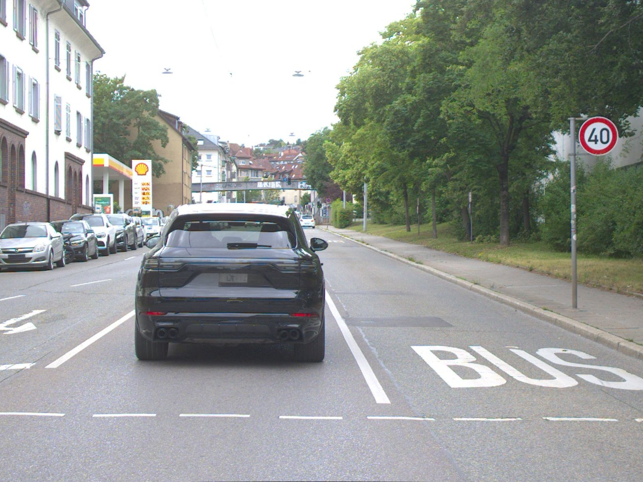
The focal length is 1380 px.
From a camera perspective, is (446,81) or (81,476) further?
(446,81)

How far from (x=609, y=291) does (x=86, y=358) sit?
13.6 metres

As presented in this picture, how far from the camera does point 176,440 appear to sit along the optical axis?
31.7 feet

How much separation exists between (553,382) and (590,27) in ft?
46.6

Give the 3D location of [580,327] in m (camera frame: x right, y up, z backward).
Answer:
(3.55, -1.17, -18.93)

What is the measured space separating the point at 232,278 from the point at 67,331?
5618 millimetres

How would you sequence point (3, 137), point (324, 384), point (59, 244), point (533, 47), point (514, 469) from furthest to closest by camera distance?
point (3, 137), point (59, 244), point (533, 47), point (324, 384), point (514, 469)

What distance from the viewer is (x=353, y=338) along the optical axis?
17687 millimetres

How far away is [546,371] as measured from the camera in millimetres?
14326

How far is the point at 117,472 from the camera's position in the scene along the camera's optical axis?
8.40 metres

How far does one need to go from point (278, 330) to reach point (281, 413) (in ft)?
8.04

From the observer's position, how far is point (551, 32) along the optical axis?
25.5 meters

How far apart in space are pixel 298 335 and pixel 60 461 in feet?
16.0

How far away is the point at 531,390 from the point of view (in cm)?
1280

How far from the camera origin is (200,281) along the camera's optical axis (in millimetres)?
13333

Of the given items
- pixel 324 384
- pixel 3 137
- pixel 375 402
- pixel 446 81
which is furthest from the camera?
pixel 3 137

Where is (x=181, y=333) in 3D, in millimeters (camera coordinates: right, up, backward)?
(-1351, -891, -13271)

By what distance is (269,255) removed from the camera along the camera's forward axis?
43.7 ft

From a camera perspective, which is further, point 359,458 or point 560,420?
point 560,420

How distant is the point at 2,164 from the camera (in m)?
51.0

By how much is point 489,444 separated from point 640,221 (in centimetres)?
2489

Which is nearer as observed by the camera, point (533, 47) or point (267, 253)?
point (267, 253)

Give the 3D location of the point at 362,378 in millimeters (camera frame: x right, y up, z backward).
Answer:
(402, -1335, -13484)
